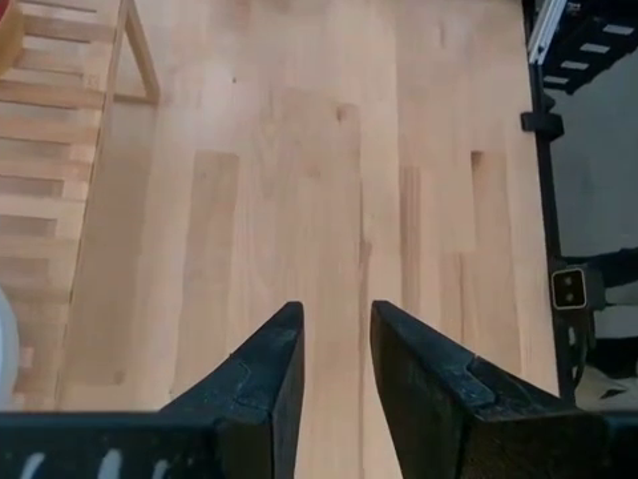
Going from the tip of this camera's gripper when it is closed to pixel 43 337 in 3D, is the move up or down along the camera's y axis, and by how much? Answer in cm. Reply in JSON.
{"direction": "down", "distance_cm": 4.0}

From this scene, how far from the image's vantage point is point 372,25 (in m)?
0.56

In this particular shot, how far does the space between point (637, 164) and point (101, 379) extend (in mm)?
1823

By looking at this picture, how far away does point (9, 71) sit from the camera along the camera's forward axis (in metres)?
0.29

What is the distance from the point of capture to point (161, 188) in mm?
457

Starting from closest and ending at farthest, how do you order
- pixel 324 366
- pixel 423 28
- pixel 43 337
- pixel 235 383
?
1. pixel 235 383
2. pixel 43 337
3. pixel 324 366
4. pixel 423 28

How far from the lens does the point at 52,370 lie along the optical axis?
9.89 inches

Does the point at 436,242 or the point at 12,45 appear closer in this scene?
the point at 12,45

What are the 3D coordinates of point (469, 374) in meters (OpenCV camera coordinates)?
(0.023, 0.021, 0.066)

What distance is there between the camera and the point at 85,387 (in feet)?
1.31

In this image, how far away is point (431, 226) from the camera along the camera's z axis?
0.51m

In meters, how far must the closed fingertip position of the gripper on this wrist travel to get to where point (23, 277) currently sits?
0.24

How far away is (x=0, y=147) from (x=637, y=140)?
6.298ft

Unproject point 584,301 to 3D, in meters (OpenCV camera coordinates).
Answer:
(0.284, 0.067, 0.469)

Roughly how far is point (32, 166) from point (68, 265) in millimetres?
72

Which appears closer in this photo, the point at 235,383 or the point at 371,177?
the point at 235,383

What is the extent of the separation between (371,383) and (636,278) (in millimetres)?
706

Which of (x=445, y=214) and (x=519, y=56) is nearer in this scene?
(x=445, y=214)

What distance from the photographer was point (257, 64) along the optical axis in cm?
51.4

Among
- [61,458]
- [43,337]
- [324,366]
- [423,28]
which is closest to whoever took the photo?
[61,458]

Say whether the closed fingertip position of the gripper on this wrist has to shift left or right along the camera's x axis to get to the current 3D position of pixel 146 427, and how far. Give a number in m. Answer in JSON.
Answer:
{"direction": "left", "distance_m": 0.020}

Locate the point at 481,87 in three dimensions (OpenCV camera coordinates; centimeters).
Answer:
(21.1, -19.8, 56.8)

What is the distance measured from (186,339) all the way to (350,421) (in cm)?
18.5

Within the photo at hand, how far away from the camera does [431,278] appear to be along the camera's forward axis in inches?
19.36

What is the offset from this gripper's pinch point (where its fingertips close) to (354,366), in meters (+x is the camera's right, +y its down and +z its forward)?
(0.031, 0.113, 0.342)

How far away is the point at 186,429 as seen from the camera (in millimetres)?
34

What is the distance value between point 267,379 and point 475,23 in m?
0.65
